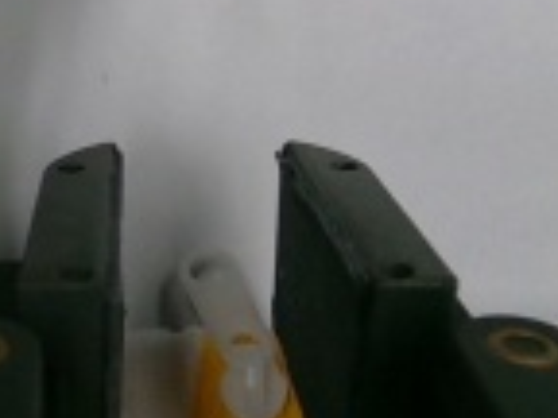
depth of the spot at (463, 98) ... 130 mm
the spot at (145, 245) z distance from camera ... 117 mm
the spot at (83, 272) distance from viewpoint ... 68 mm
camera-nearest of the spot at (447, 118) and the spot at (75, 172) ... the spot at (75, 172)
